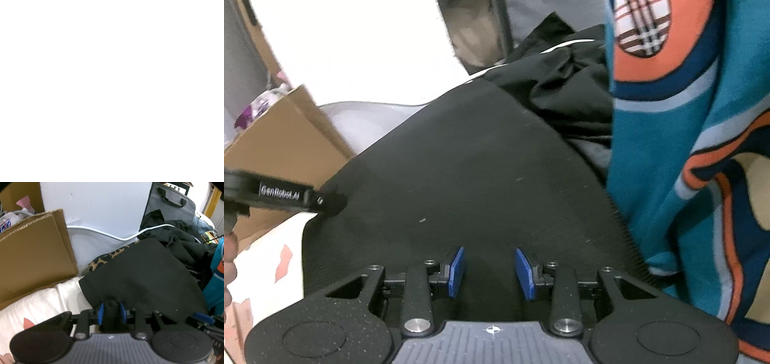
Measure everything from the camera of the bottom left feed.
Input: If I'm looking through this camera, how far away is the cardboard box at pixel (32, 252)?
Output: about 14.4 cm
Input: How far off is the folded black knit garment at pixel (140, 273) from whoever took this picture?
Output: about 17.9 cm
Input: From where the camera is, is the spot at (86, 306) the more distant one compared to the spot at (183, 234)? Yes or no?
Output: no
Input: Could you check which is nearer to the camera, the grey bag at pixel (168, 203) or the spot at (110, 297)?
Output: the spot at (110, 297)
